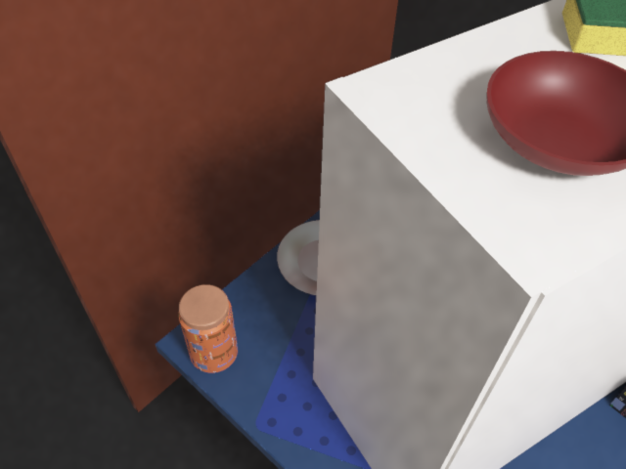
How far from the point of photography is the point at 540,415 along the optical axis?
29.69 inches

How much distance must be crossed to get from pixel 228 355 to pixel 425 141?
1.876 feet

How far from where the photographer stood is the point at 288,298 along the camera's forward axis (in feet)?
3.507

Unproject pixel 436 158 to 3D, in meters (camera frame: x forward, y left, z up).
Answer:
(0.482, -0.095, 0.058)

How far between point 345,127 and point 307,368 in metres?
0.545

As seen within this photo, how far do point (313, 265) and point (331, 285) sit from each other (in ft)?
1.241

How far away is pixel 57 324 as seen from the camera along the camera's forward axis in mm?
1746

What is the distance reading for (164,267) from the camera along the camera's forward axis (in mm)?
1326

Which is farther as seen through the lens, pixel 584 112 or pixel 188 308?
pixel 188 308

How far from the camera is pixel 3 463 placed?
4.946ft

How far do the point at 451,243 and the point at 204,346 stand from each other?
0.538 metres

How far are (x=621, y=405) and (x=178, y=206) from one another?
84.6 cm

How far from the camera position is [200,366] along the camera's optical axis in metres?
0.967

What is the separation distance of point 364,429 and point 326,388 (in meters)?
0.105

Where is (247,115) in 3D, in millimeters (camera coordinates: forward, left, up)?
(1253, 129, 236)

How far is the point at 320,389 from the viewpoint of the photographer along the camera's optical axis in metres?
0.964

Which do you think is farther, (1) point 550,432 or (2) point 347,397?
(1) point 550,432

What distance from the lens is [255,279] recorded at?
109.2 centimetres

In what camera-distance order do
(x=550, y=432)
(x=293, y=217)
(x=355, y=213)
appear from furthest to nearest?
(x=293, y=217) → (x=550, y=432) → (x=355, y=213)

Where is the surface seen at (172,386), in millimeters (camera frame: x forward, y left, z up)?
(1639, 365, -396)

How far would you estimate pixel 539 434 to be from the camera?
2.850ft

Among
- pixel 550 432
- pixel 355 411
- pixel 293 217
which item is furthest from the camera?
pixel 293 217
